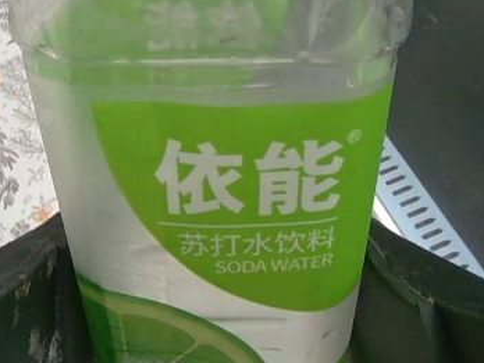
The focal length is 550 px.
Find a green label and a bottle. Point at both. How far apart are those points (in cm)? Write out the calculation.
Green label: at (255, 195), depth ≈ 7.7 cm
Bottle: at (212, 7), depth ≈ 6.7 cm
Offset across the image ≈ 2.5 cm
Depth offset = 7.7 - 6.7 = 1.0 cm
Distance = √(offset across the image² + depth offset²) = √(2.5² + 1.0²) = 2.7 cm
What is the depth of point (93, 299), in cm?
9.5
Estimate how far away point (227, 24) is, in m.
0.068
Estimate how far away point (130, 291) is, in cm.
8.9
